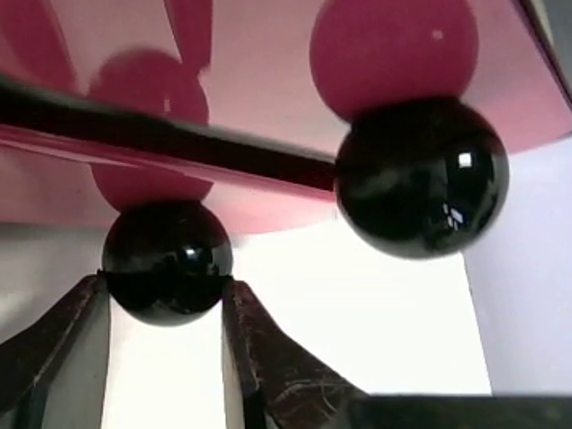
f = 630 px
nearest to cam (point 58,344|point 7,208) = Point 58,344
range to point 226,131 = 116 millimeters
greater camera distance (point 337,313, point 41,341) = Point 337,313
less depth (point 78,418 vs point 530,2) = Point 530,2
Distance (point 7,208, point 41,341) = 38 millimeters
